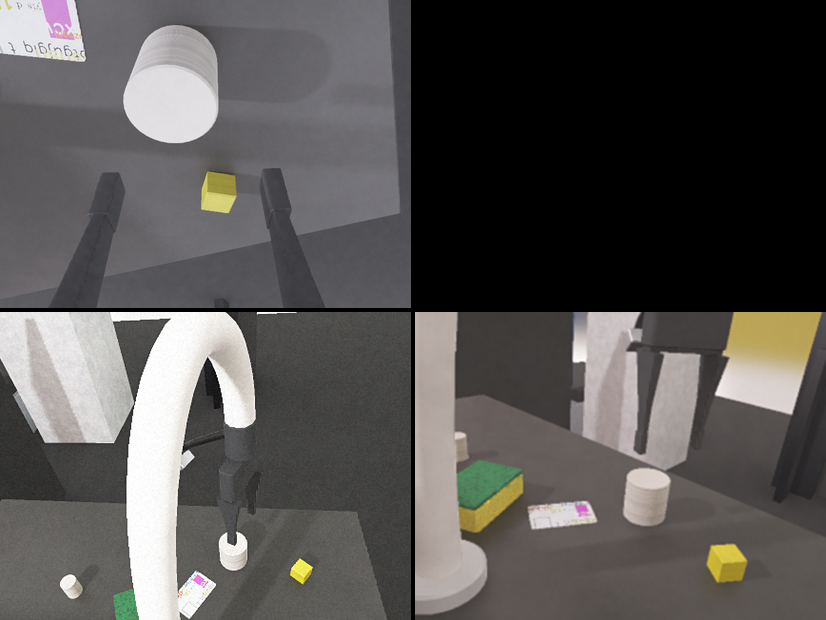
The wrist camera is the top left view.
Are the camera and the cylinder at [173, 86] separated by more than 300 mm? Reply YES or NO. NO.
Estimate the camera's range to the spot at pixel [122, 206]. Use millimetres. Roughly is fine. 355
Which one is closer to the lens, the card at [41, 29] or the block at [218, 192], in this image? card
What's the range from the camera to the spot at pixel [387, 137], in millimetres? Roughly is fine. 272
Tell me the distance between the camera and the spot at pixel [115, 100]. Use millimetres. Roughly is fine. 248
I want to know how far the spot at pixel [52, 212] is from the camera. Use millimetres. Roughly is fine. 366
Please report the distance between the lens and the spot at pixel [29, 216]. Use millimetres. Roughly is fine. 373
